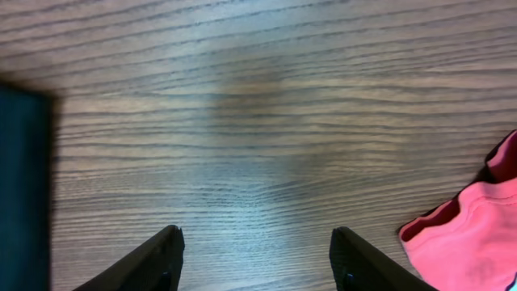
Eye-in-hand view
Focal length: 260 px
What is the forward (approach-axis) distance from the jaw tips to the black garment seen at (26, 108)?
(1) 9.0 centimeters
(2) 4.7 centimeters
(1)
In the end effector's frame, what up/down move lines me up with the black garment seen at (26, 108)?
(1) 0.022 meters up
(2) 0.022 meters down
(1)
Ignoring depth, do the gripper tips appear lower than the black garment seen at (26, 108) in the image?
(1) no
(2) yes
(2)
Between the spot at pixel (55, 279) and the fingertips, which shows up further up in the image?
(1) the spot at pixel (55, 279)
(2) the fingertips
(2)
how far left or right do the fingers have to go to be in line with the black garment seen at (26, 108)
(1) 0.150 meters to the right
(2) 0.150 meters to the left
(2)
